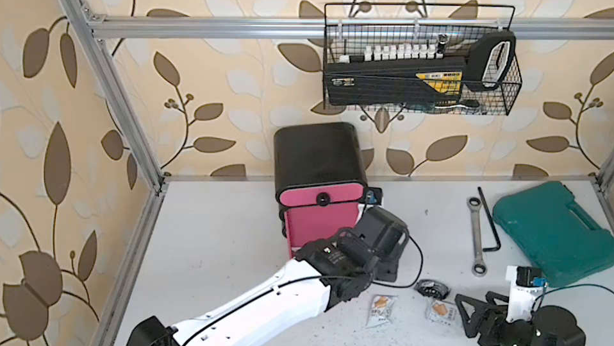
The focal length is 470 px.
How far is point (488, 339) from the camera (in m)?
0.759
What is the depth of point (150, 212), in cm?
122.3
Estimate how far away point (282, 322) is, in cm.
53.4
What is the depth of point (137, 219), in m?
1.215
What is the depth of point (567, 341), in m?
0.631
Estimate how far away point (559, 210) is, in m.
1.127
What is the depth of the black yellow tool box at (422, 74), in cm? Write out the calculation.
Edge pixels: (419, 43), (426, 104)
Actual size ≈ 10.9 cm
Apparent size = √((426 - 419)² + (104 - 43)²) = 61 px
Distance = focal length × actual size / apparent size = 470 × 10.9 / 61 = 84.0 cm
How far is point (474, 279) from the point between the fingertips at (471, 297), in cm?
19.8
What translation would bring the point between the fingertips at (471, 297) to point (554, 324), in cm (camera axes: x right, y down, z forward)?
6.6, 0.7, -19.9
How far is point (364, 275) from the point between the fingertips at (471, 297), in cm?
31.6
